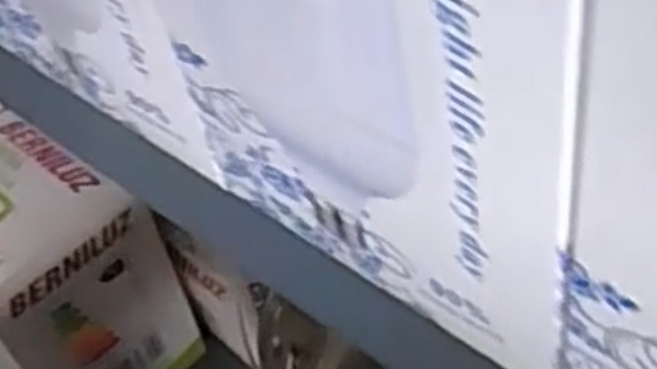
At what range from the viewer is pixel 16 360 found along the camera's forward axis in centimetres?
67.0

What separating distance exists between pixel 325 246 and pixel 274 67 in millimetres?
74

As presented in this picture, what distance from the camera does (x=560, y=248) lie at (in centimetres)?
20.2

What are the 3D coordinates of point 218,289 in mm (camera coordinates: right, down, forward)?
(-82, 78, 754)

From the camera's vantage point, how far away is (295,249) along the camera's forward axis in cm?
30.5

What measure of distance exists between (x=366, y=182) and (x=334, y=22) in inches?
2.00

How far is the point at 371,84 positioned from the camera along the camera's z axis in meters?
0.207

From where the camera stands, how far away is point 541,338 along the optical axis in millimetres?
235

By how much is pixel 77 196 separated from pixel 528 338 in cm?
47.7

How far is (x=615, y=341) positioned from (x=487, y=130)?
0.191 feet

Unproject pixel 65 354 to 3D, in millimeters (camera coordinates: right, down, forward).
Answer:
(-181, 117, 701)

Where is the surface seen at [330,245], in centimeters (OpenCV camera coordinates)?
(0.1, 1.7, 28.7)

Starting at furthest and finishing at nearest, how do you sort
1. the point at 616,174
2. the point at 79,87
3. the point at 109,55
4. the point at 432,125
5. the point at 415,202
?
1. the point at 79,87
2. the point at 109,55
3. the point at 415,202
4. the point at 432,125
5. the point at 616,174

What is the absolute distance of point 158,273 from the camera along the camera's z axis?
0.736m

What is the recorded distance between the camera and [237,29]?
233 mm

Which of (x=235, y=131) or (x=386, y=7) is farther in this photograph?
(x=235, y=131)

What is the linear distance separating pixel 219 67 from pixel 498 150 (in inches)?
3.54

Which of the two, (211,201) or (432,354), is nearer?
(432,354)

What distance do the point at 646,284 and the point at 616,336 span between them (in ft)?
0.077

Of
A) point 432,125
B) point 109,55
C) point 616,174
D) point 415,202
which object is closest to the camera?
point 616,174

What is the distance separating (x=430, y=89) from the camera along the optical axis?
192mm

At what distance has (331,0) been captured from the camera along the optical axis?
195mm

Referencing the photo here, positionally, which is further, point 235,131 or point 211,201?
point 211,201
